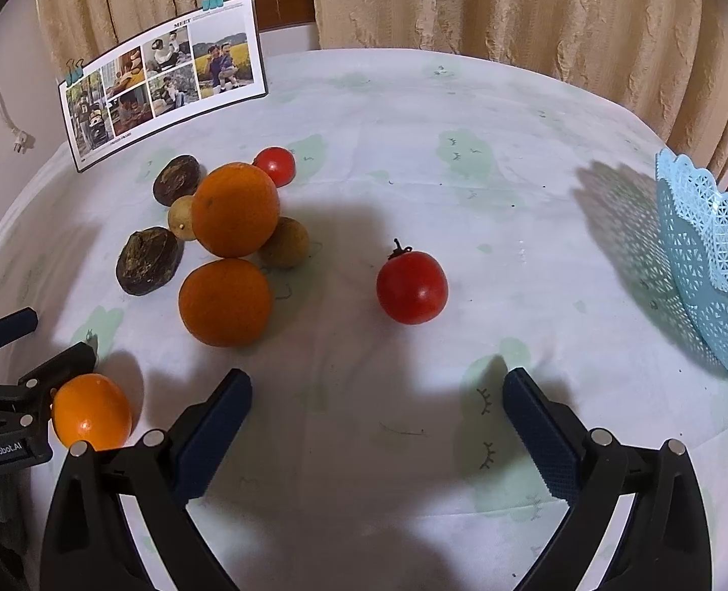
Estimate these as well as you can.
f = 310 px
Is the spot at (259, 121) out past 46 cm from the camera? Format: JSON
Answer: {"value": false}
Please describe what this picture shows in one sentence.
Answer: A robotic gripper is positioned over a table with a pale patterned cloth, on which lie orange fruits, red tomatoes and other small round produce, with a light blue basket to the right and a photo sheet at the back.
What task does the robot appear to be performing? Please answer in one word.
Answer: Sorting
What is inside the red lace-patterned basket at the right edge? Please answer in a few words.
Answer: The basket is light blue, not red.
